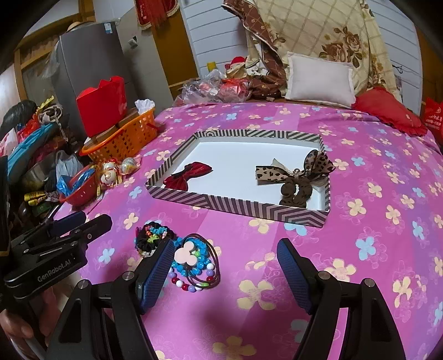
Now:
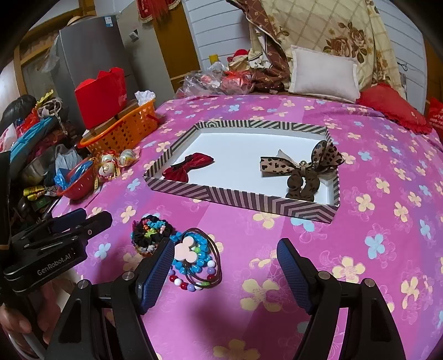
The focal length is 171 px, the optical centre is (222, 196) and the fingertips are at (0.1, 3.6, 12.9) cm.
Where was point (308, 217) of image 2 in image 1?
[301, 222]
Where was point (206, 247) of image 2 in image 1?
[206, 251]
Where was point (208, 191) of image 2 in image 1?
[206, 199]
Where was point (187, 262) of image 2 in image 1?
[188, 265]
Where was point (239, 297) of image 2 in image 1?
[236, 297]
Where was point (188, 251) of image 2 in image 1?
[189, 255]
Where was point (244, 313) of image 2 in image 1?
[240, 312]
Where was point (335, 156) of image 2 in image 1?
[326, 164]
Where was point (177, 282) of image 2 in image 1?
[179, 283]
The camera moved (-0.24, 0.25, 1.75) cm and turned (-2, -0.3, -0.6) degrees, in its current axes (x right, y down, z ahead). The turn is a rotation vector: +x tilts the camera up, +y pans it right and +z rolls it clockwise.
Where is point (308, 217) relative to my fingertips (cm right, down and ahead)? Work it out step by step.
Match in image 1: (301, 222)
Lens distortion: small
Corrected for the turn = (301, 222) rotated by (2, 0.3, 0.6) degrees = (301, 217)
Parallax in x = 301 − 308 = -7 px, too small to triangulate
Estimated depth ≈ 20.4 cm
Right of the camera ≈ 11.3 cm
Down from the camera ≈ 2.7 cm
Offset = (right, down, depth) − fingertips = (11.3, 2.7, 20.4) − (0.1, 3.6, 12.9) = (11.2, -0.9, 7.5) cm
Between the fingers? no
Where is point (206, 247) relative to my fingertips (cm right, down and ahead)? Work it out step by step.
Match in image 1: (206, 251)
Lens distortion: small
Corrected for the turn = (206, 251) rotated by (2, 0.3, 0.6) degrees = (207, 244)
Parallax in y = 244 − 247 = -3 px, too small to triangulate
Estimated depth ≈ 20.1 cm
Right of the camera ≈ -1.9 cm
Down from the camera ≈ 6.2 cm
Offset = (right, down, depth) − fingertips = (-1.9, 6.2, 20.1) − (0.1, 3.6, 12.9) = (-2.0, 2.6, 7.2) cm
Between the fingers? no
